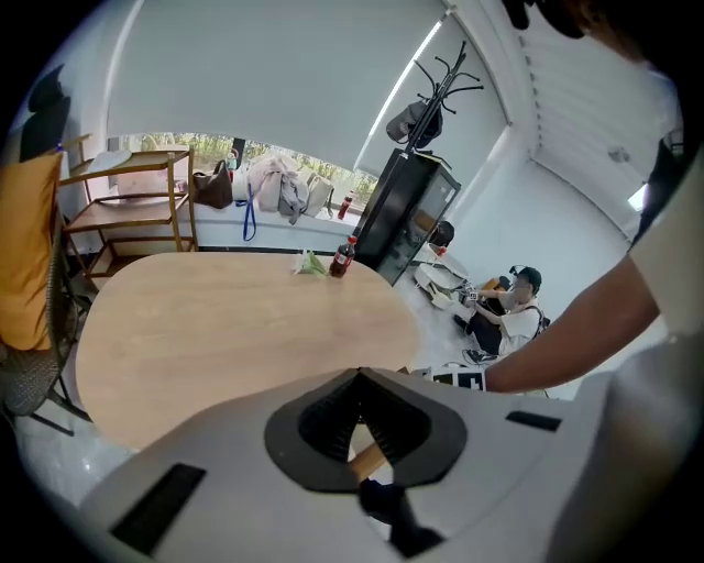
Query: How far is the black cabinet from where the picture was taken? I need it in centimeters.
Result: From the lens, the black cabinet is about 97.4 cm away.
